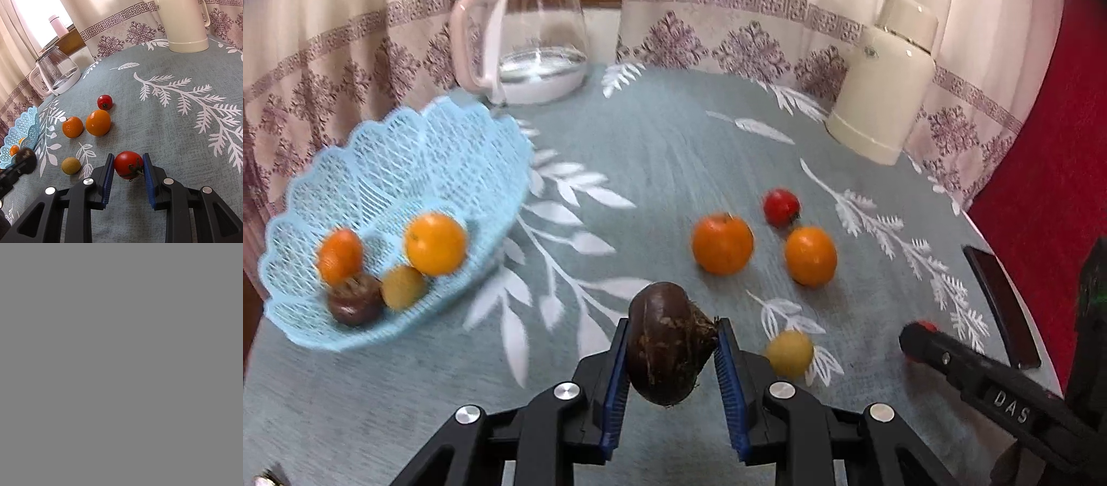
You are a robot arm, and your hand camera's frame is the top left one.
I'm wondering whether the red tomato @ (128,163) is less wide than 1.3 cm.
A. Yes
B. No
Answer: B
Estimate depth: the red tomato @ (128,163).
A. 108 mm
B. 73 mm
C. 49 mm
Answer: A
